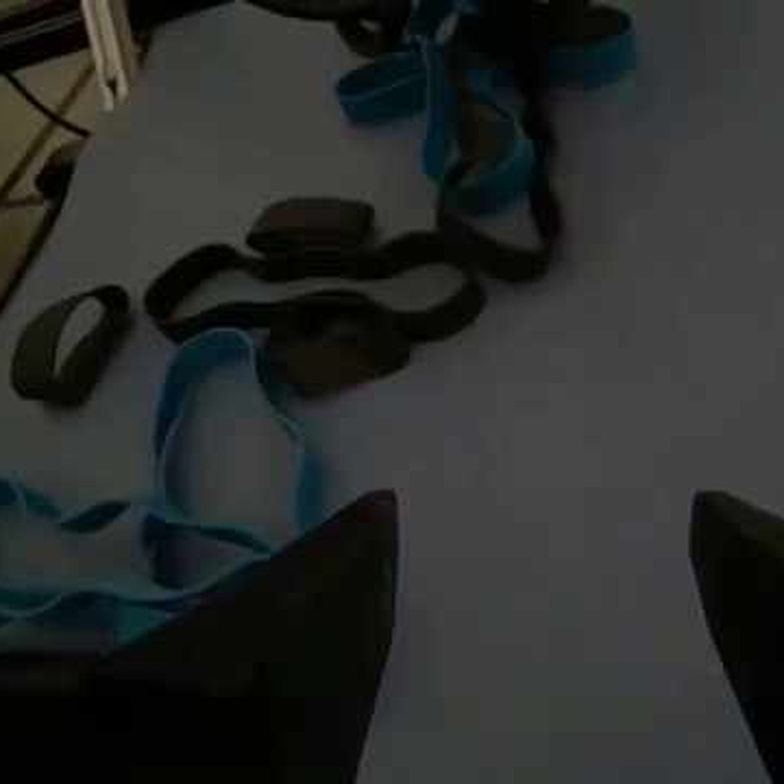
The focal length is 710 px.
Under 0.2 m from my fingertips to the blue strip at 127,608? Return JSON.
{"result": true}
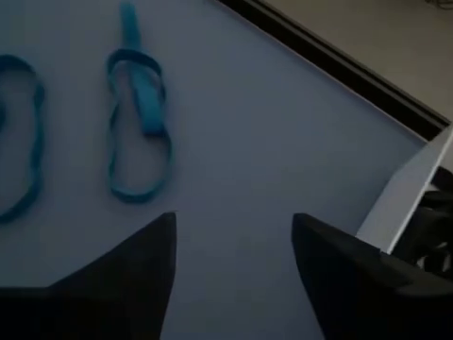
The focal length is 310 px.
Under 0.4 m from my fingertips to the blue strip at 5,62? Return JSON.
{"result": true}
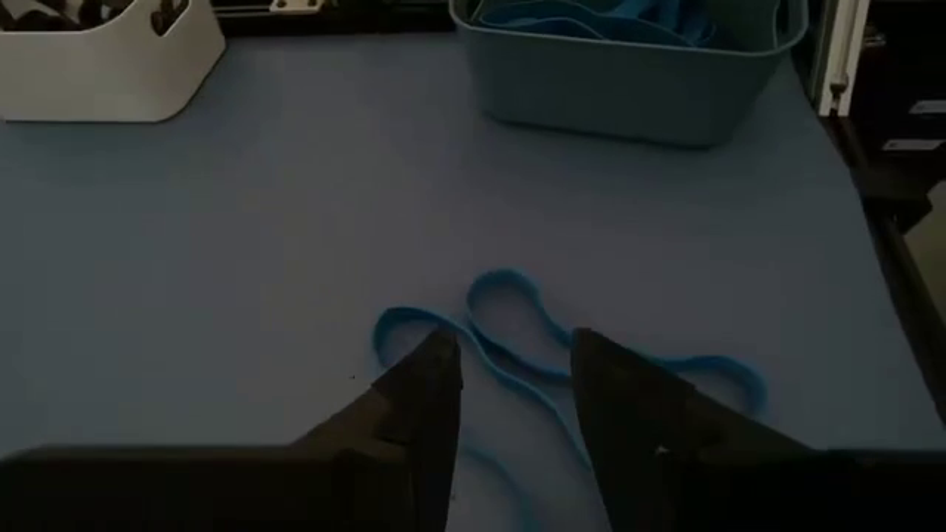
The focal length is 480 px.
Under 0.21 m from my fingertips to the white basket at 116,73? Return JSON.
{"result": false}
